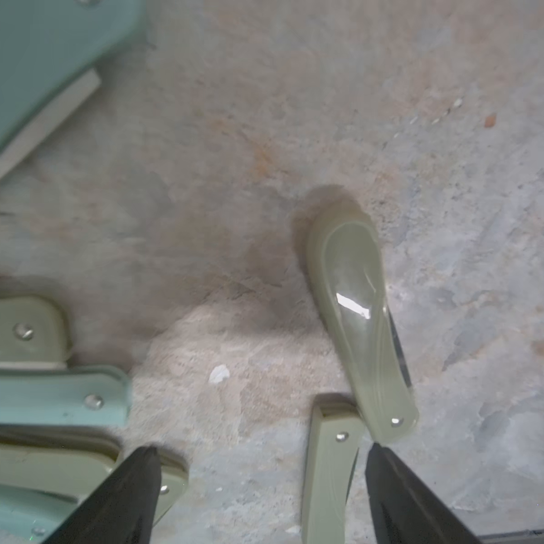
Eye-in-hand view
### What distance is the glossy olive-green knife located at (354, 320) from the robot's fingertips?
~50 mm

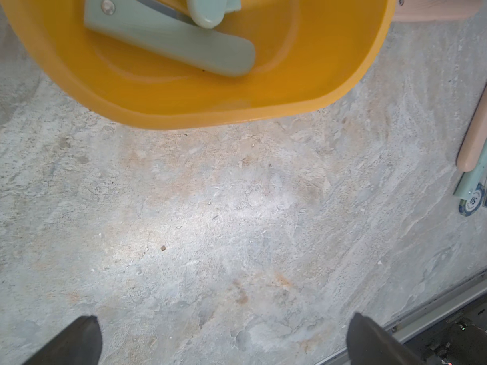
### What distance is the yellow plastic tub located at (370, 46) from the robot's fingertips?
~136 mm

